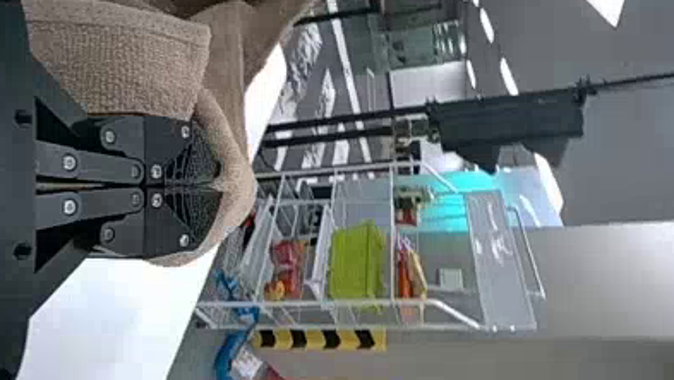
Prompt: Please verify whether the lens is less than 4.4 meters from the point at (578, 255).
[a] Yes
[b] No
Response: [a] Yes

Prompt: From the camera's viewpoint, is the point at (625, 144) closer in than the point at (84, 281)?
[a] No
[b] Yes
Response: [a] No

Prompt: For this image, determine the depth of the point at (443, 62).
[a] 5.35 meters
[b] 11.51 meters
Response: [b] 11.51 meters

